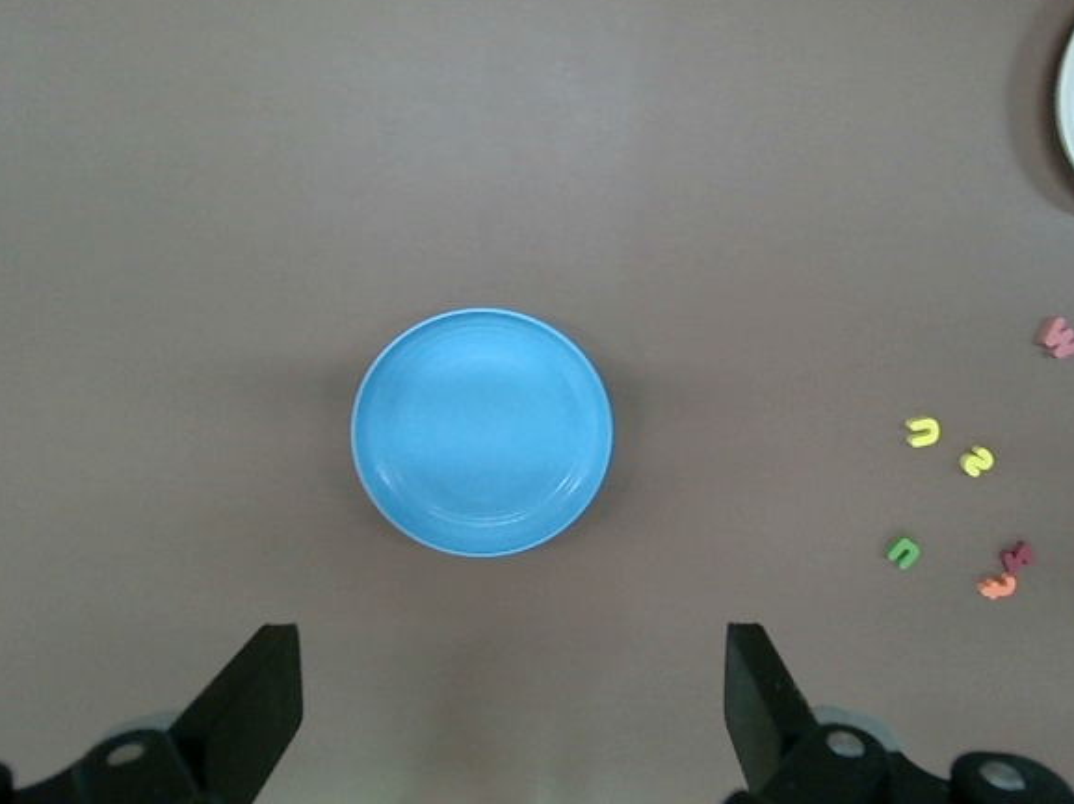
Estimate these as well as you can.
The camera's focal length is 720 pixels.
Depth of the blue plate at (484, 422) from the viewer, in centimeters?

around 56.8cm

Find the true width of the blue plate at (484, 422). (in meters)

around 0.199m

